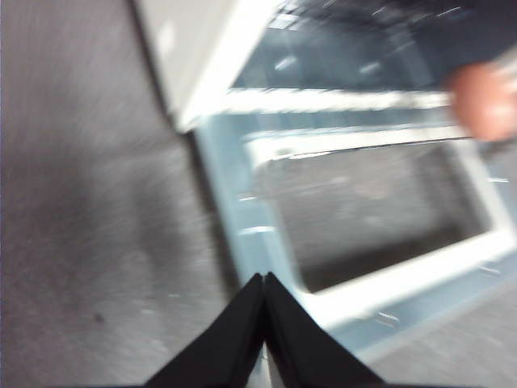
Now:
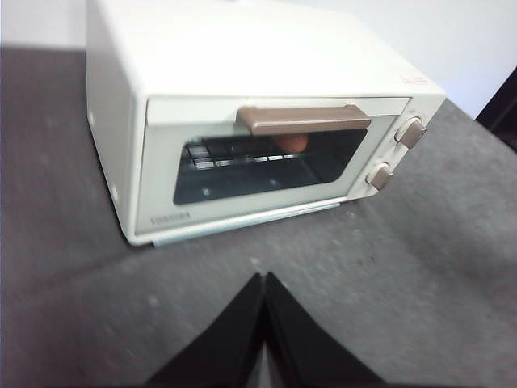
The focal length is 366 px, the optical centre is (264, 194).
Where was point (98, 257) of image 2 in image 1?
[131, 143]
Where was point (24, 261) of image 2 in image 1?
[12, 131]
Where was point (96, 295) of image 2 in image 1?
[128, 205]
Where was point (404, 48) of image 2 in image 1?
out of view
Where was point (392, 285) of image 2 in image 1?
hidden
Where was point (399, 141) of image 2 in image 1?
out of view
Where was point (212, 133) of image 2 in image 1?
out of view
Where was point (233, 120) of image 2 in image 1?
out of view
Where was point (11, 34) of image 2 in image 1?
out of view
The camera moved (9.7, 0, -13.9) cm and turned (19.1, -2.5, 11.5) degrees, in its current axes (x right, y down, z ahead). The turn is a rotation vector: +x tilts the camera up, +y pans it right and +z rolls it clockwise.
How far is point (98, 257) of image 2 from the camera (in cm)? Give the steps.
Match in image 1: (131, 143)
Lens distortion: small
Without the rotation = (131, 143) rotated by (-19.1, 2.5, -11.5) degrees = (151, 292)
Shift in x = 151 - 98 = 53 px
Pixels from centre = 151 - 264 = -113 px
Depth = (focal length · move right - pixels from centre · move ahead) / shift = (366 · 9.7 - (-113) · (-13.9)) / 53 = (3550.2 - 1570.7) / 53 = 1979.5 / 53 = 37.3 cm
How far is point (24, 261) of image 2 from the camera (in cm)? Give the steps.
Match in image 1: (12, 131)
Lens distortion: small
Without the rotation = (12, 131) rotated by (-19.1, 2.5, -11.5) degrees = (35, 303)
Shift in y = 303 - 261 = 42 px
Pixels from centre = 303 - 194 = 109 px
Depth = (focal length · move down - pixels from centre · move ahead) / shift = (366 · 0 - 109 · (-13.9)) / 42 = (0 - (-1515.1)) / 42 = 1515.1 / 42 = 36.1 cm
